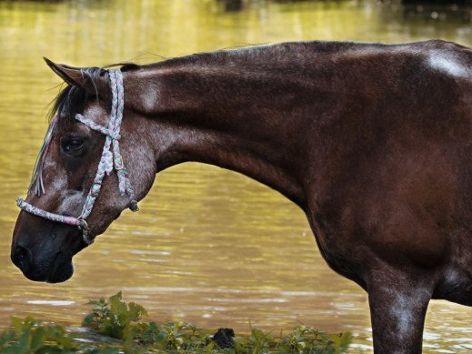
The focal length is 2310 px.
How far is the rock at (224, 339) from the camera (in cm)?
1031.6
